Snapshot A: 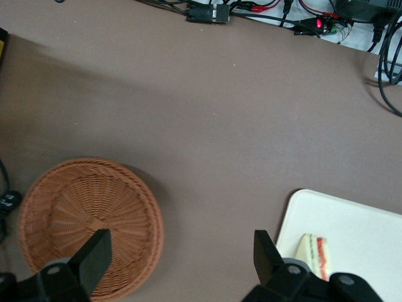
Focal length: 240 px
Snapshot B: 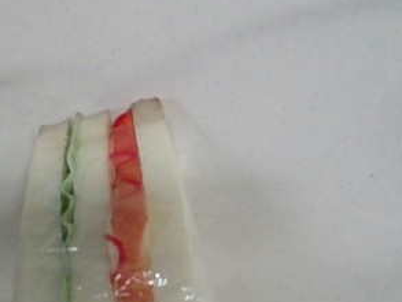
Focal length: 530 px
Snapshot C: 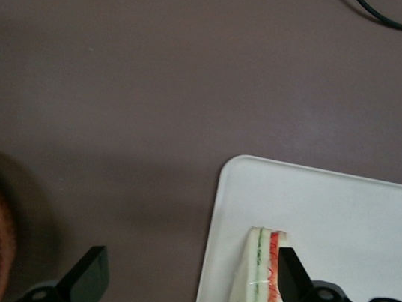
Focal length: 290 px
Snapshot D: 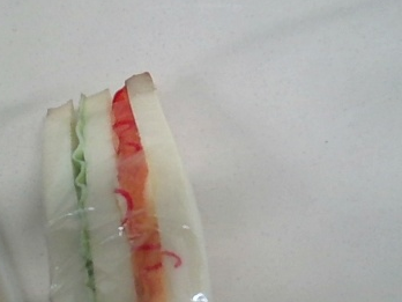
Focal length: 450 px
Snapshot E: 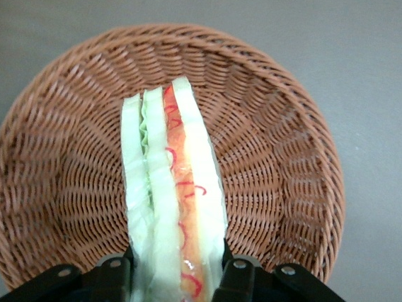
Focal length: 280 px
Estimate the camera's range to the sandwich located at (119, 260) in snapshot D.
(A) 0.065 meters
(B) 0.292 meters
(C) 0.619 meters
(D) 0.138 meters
D
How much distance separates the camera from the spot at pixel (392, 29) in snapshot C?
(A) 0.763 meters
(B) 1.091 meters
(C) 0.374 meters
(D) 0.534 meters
C
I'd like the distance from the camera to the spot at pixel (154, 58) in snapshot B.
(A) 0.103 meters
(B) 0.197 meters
B
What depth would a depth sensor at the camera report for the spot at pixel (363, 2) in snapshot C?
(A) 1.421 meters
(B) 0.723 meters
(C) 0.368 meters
C
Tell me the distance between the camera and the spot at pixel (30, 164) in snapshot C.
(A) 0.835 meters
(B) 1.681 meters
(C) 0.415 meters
C
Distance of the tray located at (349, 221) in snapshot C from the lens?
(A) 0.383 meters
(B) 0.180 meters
A
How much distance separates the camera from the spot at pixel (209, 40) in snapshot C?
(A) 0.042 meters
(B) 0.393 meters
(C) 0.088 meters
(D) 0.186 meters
B
